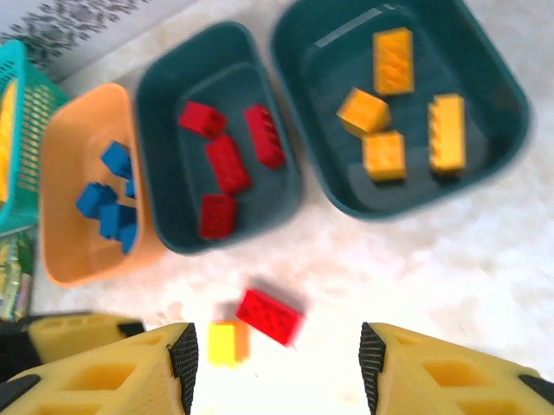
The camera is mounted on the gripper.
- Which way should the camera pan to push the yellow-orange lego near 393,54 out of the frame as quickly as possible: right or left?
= left
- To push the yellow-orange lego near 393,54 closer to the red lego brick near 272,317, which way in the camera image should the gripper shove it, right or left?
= left
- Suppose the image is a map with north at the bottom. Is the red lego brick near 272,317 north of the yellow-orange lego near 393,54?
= yes
